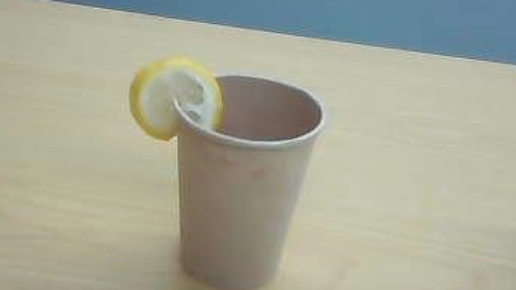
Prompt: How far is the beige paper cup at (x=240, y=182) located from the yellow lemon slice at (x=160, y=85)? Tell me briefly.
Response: 61 millimetres

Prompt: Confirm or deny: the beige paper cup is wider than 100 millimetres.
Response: No.

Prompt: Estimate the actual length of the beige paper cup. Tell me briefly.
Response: 111 millimetres or so.

